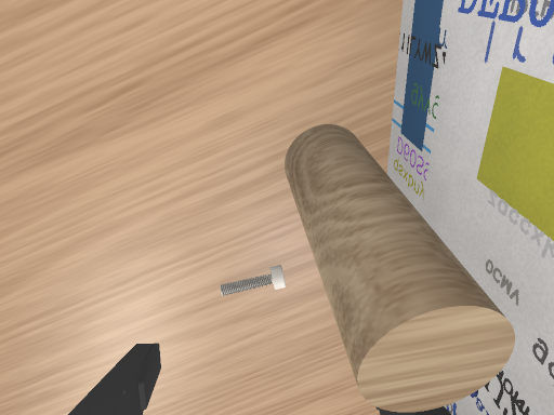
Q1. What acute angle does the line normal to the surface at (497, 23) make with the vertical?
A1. 90 deg

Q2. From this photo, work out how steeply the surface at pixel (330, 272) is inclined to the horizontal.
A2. 90 deg

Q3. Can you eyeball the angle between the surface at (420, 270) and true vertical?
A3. 0 deg

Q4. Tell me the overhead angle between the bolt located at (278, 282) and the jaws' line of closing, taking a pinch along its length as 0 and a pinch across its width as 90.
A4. 12 deg

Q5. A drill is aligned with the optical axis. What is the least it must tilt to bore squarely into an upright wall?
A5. 58 deg

